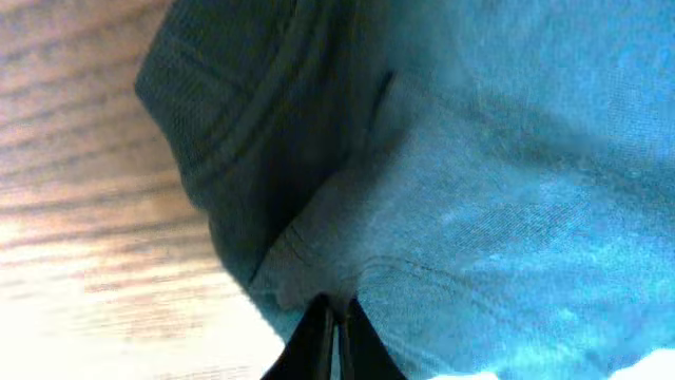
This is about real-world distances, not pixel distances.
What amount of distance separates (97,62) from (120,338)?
0.082m

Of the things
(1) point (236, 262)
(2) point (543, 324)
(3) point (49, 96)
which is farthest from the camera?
(2) point (543, 324)

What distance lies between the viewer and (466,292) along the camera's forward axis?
4.13 inches

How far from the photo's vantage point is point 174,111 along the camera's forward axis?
0.240 ft

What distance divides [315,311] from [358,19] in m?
0.064

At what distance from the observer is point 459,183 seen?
8.7 cm

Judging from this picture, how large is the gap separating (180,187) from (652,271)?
137 mm

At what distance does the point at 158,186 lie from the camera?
82 mm

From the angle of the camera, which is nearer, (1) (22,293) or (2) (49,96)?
(2) (49,96)

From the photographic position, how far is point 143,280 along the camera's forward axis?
9.5 centimetres

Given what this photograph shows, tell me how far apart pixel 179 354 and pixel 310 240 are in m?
0.063

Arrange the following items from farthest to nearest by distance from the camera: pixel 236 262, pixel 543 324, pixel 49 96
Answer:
pixel 543 324 → pixel 236 262 → pixel 49 96

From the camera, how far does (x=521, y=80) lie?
0.076 metres

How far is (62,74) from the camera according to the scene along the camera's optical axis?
0.069 m

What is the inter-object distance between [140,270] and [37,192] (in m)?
0.030

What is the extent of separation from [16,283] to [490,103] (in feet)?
0.429

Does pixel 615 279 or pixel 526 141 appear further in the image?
pixel 615 279

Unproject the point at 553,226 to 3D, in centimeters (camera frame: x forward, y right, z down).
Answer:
(9.5, 6.0, 1.0)

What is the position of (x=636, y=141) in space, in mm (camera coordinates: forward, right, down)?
(85, 75, -12)

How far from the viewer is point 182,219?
0.086 metres

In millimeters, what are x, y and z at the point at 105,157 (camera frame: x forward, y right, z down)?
(77, -53, -7)

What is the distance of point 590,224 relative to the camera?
9.5cm

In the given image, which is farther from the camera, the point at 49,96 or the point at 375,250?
the point at 375,250
